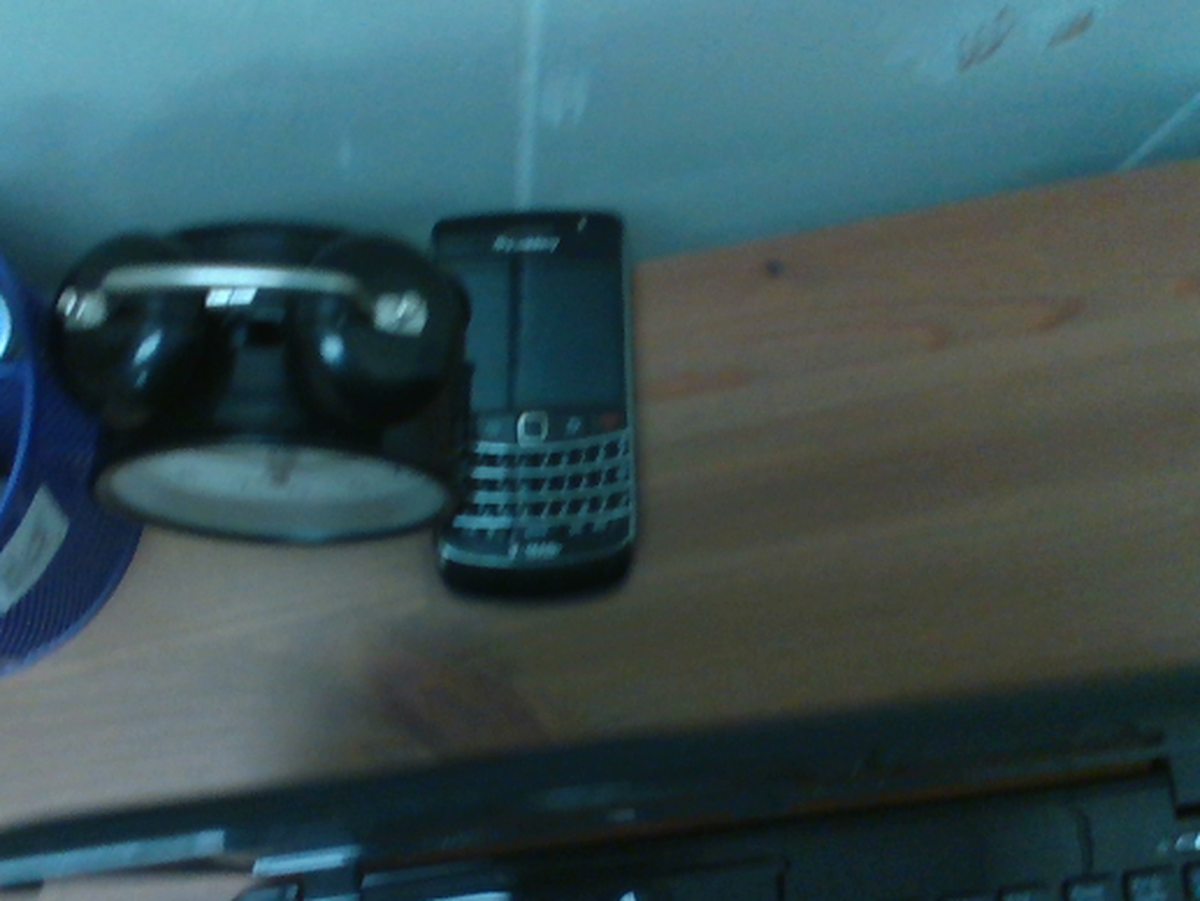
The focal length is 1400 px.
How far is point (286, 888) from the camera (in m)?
0.36
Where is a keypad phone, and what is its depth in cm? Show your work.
Location: (537, 388)
Edges: (531, 212), (539, 588)
Apparent size = √((539 - 531)² + (588 - 212)²) = 376 px
Real size ≈ 10.9 cm
Depth = focal length · real size / apparent size = 1400 · 10.9 / 376 = 40.6 cm
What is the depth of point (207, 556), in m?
0.41
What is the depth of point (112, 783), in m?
0.40
